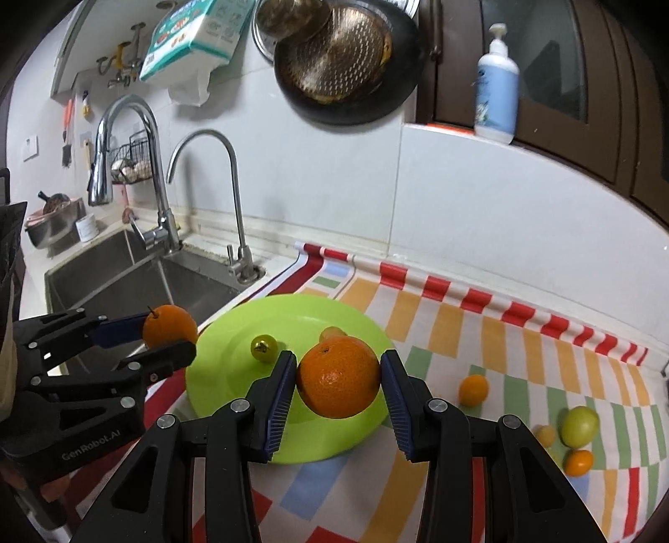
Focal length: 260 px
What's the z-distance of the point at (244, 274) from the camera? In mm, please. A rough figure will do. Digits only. 433
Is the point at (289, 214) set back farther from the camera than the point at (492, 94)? Yes.
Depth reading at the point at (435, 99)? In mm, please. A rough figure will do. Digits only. 304
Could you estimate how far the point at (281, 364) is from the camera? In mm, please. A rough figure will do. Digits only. 107
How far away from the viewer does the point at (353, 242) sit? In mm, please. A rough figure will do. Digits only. 424
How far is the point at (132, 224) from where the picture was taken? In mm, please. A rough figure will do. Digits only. 448
